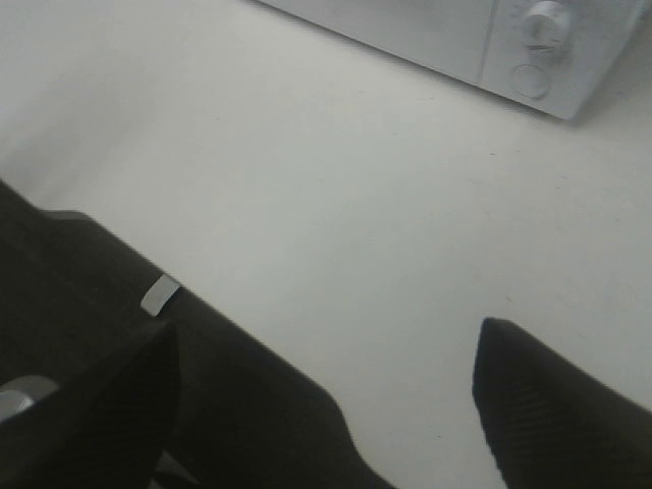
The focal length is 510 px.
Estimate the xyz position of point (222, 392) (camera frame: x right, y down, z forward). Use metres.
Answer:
(-0.081, 0.131, 0.399)

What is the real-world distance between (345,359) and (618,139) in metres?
0.320

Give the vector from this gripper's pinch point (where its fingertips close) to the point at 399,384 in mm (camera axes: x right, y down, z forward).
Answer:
(56, 90, 266)

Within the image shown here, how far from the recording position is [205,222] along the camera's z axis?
1.589 ft

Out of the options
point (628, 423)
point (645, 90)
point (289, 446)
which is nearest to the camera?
point (628, 423)

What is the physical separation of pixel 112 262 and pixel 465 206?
0.326m

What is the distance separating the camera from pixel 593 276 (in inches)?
16.08

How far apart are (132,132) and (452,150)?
0.339 m

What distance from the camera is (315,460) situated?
36.6cm

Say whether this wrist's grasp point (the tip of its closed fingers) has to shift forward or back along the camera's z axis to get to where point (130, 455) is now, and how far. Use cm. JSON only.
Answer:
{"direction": "back", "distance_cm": 2.7}

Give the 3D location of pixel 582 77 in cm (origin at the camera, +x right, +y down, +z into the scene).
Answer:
(21.2, -12.1, 42.5)

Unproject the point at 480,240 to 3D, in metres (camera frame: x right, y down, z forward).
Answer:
(0.133, 0.014, 0.438)

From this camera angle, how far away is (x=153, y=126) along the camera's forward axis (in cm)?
55.7

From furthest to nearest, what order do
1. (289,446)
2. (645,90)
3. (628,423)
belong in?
1. (645,90)
2. (289,446)
3. (628,423)

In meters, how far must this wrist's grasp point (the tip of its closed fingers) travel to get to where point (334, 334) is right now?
0.298

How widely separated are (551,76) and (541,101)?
1.22 inches

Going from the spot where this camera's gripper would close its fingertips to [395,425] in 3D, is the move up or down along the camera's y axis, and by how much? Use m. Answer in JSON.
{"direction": "down", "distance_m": 0.115}

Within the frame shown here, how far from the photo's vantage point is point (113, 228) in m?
0.493

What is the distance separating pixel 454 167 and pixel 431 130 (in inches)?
1.97

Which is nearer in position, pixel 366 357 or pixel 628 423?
pixel 628 423

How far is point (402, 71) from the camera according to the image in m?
0.551

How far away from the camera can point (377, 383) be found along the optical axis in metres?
0.389

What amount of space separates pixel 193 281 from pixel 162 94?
0.246 metres

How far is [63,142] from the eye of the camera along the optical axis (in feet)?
1.841

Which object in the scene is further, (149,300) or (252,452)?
(149,300)

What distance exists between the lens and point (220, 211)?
1.604 feet

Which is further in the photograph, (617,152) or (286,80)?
(286,80)
